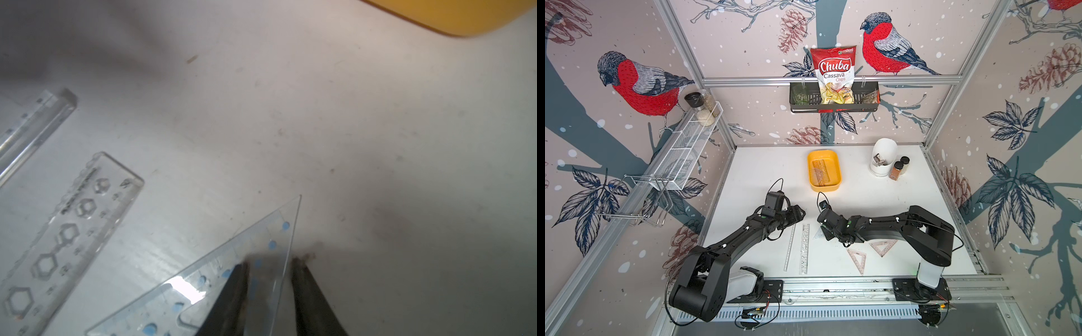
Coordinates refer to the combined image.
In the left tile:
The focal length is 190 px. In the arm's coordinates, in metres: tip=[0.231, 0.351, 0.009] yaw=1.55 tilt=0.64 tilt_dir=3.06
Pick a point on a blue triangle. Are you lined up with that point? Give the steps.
Blue triangle: at (246, 241)
Spot straight below the gripper: (269, 273)
Error right in the picture ≈ -0.012 m
Error up in the picture ≈ 0.015 m
Picture right, in the arm's axes = (cos(yaw), sin(yaw)) = (cos(1.55), sin(1.55)) = (0.021, 1.000)
Picture up, in the arm's axes = (-sin(yaw), cos(yaw)) = (-1.000, 0.021)
Move = error right * picture right + error up * picture up = -0.012 * (0.021, 1.000) + 0.015 * (-1.000, 0.021) = (-0.015, -0.012) m
Target = tip + move = (0.231, 0.351) + (-0.015, -0.012) = (0.216, 0.339) m
Distance to move = sqrt((-0.015)^2 + (-0.012)^2) = 0.019 m
Lined up (within 0.02 m)? 0.019 < 0.02, so yes
